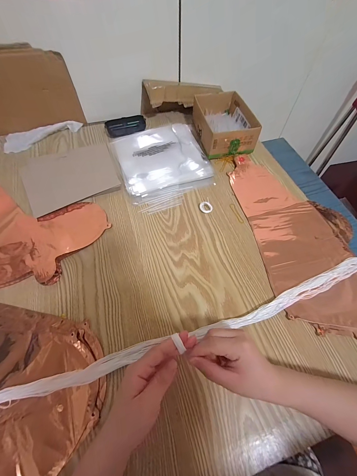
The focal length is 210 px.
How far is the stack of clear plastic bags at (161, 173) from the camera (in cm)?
52.0
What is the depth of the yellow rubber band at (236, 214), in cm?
45.3
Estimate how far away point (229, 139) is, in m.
0.519
